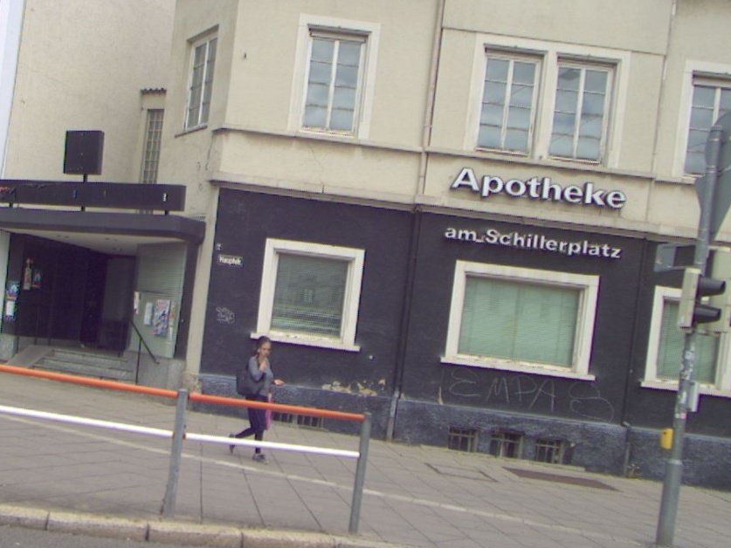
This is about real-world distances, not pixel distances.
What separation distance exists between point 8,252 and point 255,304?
6184 millimetres

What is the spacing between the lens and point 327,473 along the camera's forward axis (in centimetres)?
1094

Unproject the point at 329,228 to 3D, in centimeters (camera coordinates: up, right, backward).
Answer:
(80, -69, -1600)

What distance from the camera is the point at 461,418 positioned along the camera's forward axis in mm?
16003

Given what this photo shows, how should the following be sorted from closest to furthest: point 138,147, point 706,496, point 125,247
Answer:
point 706,496 < point 125,247 < point 138,147

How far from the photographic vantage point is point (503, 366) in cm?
1612

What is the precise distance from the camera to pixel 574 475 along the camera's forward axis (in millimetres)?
15463

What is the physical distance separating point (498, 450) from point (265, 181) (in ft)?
21.0

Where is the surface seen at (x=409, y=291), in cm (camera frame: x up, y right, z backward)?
(-31, 75, -1613)

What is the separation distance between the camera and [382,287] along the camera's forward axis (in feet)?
53.0

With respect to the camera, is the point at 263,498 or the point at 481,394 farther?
the point at 481,394

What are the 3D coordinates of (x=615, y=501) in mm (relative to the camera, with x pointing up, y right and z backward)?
(-3195, 3558, -13085)

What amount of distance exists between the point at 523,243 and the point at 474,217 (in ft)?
3.17

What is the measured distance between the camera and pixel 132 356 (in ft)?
56.2

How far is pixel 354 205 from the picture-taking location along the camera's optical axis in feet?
53.0

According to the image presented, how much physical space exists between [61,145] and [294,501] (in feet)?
45.2

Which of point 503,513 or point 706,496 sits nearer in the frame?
point 503,513

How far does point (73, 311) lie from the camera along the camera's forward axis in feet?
64.9

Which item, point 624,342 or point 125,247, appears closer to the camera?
point 624,342

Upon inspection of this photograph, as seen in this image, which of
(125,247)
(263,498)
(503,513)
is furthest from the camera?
(125,247)

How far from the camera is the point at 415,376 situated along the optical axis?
16.0m

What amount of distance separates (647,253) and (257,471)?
9.67m

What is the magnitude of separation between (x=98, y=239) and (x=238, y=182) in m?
3.79
